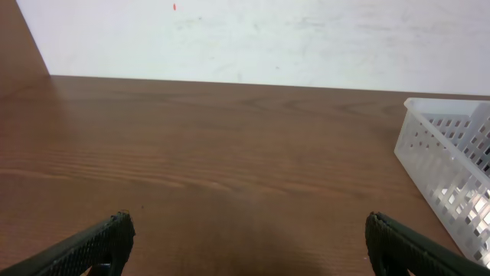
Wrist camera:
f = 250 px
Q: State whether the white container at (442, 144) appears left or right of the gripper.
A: Right.
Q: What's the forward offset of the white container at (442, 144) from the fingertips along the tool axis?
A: Approximately 175 mm.
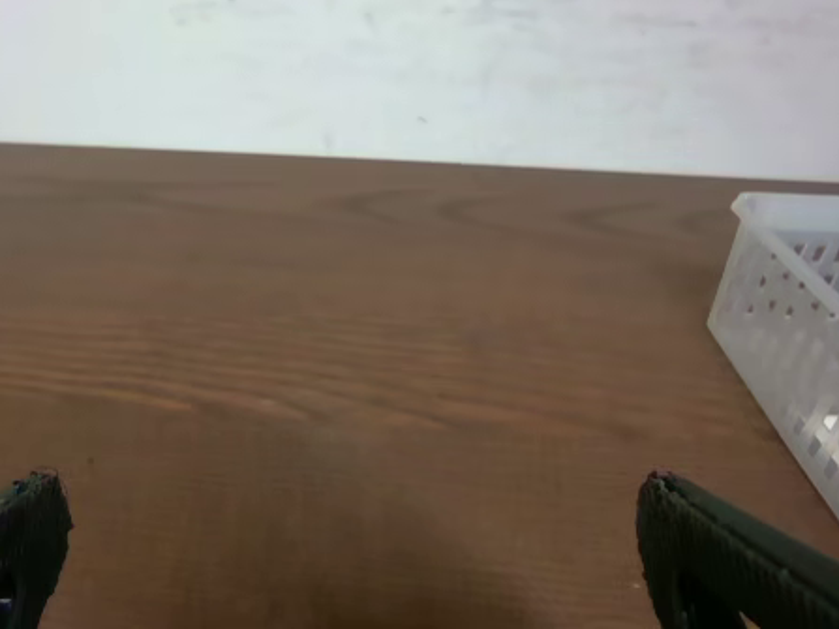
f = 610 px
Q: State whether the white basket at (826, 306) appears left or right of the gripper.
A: Right.
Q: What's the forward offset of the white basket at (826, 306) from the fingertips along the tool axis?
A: Approximately 176 mm.
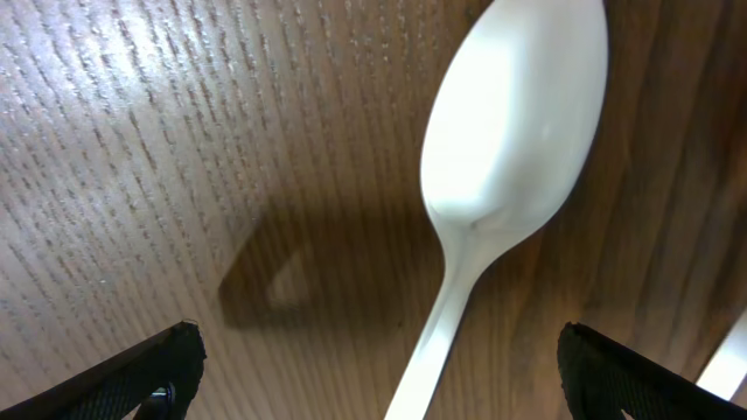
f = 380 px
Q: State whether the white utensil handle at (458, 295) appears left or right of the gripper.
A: Right.
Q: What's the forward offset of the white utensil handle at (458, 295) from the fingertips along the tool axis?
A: Approximately 11 mm.
